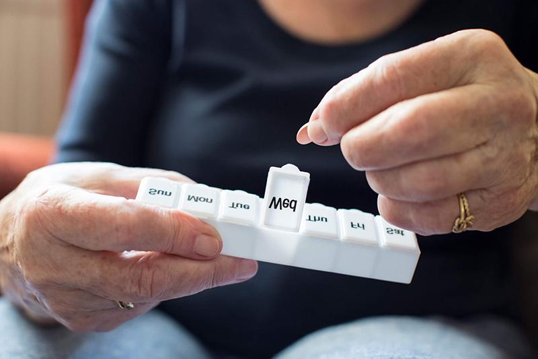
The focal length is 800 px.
The vector from the white pill organizer at (x=294, y=227) to the ring on finger at (x=463, y=215) has a length of 86 mm.
distance from the spot at (x=355, y=114) to the spot at (x=430, y=273) is roughly 212 mm
The ring on finger at (x=463, y=215) lies at roughly 382 mm from the camera.
The distance from the camera to the spot at (x=372, y=305) is 534 mm.
